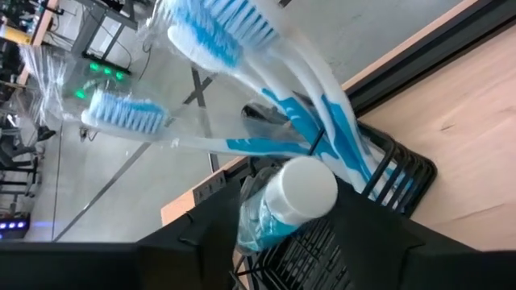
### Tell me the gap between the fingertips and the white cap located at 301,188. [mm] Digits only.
26

